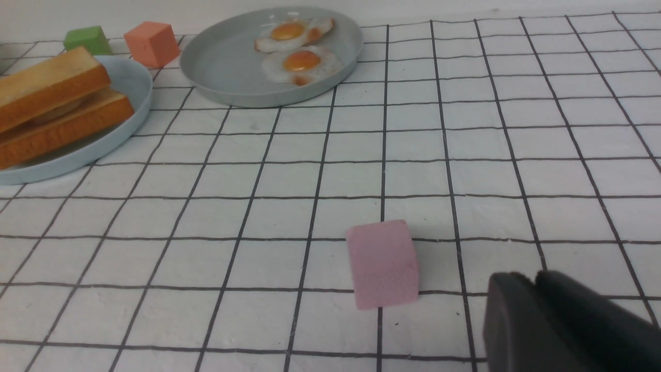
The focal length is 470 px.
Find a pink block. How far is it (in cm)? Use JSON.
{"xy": [385, 264], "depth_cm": 24.7}
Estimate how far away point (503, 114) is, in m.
0.393
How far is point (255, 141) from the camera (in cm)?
39.8
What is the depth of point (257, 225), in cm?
32.5
